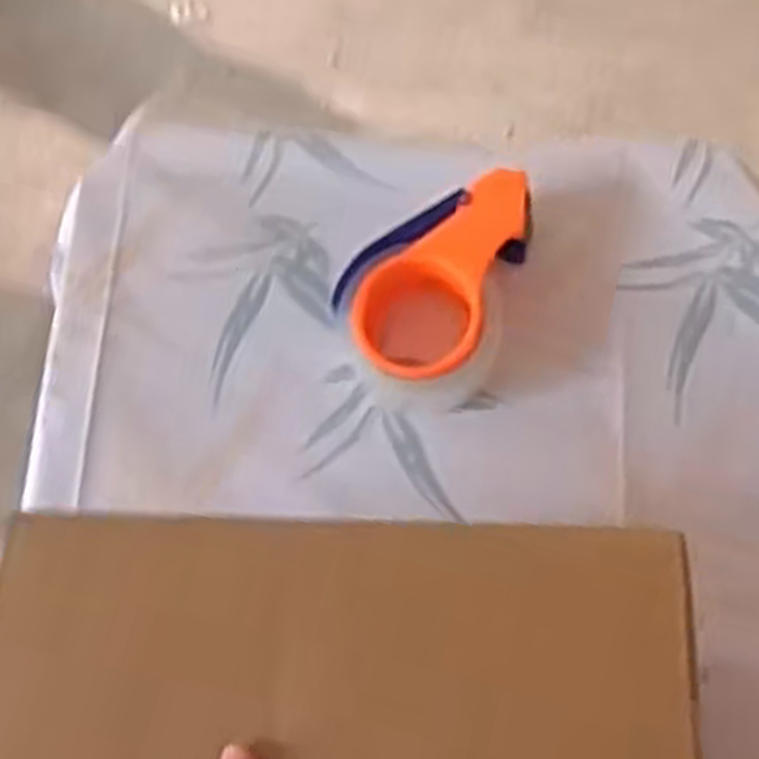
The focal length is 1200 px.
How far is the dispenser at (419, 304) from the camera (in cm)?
77.8
